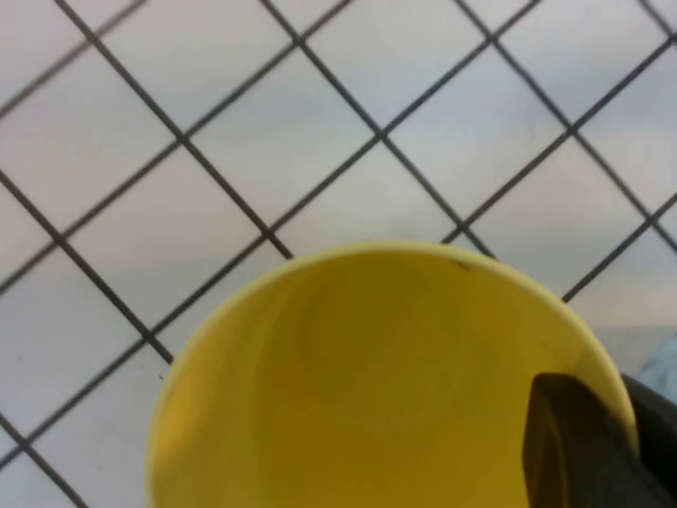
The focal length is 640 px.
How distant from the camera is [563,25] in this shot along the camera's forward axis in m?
0.256

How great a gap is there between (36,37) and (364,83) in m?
0.120

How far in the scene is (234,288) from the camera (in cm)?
23.4

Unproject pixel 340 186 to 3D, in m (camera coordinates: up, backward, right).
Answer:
(0.029, -0.244, 0.002)

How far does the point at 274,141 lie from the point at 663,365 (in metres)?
0.170

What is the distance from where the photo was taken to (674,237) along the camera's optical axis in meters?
0.252

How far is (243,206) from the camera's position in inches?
9.37

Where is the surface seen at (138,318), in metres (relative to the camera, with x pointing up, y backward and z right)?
(-0.020, -0.230, -0.070)

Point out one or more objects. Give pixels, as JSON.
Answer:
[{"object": "yellow cup", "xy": [369, 381]}]

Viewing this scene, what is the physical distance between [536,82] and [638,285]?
89 millimetres

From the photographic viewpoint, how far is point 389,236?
243mm

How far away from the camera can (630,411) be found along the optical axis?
0.302ft

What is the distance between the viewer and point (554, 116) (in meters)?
0.253

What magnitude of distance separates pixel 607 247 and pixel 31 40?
0.228m

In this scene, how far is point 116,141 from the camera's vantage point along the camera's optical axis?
23.3cm
